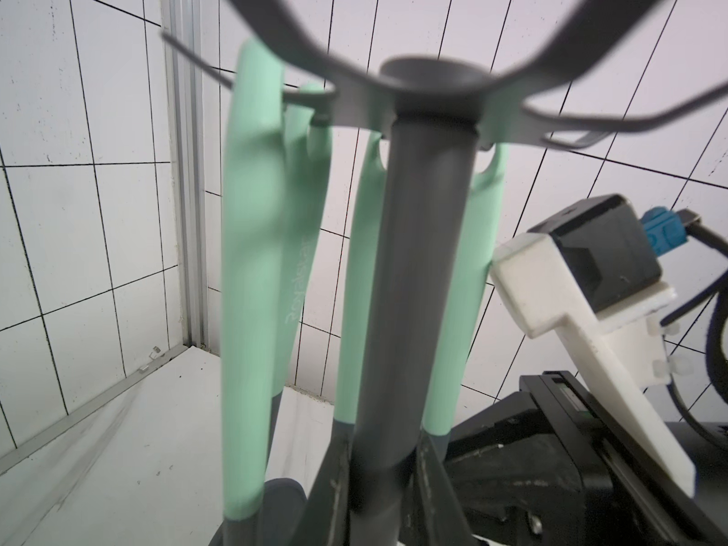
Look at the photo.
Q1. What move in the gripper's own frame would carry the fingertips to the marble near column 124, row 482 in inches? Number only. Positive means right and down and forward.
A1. -11.3, 10.2, 5.7

